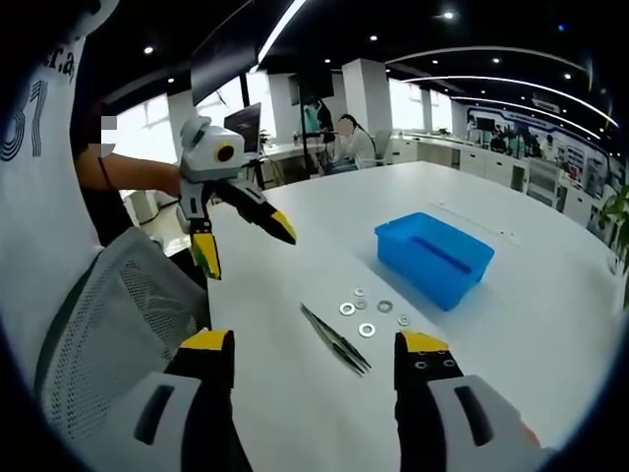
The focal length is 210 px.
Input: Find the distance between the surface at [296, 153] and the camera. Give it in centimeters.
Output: 213.1cm
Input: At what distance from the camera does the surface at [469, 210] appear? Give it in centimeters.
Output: 45.8cm
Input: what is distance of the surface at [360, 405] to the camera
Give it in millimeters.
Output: 142mm
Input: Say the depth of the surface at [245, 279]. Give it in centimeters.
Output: 32.0cm
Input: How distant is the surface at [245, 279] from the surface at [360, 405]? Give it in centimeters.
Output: 25.1cm
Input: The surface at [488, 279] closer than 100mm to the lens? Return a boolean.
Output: False
